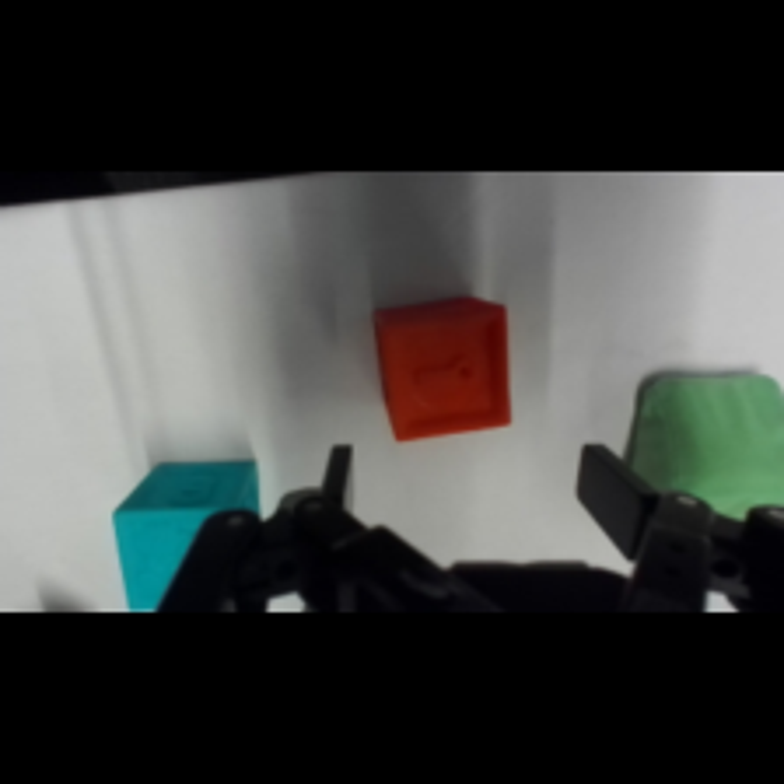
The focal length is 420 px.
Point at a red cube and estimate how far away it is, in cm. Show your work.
Location: (446, 365)
Edges: (384, 376), (506, 358)
Apparent span = sqrt((506 - 384)**2 + (376 - 358)**2) = 123 px
Actual span ~ 5.5 cm
Distance = focal length * actual span / apparent span = 420 * 5.5 / 123 = 18.8 cm
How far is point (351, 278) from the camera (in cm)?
22.4
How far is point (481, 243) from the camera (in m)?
0.23
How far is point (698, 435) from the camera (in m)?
0.23
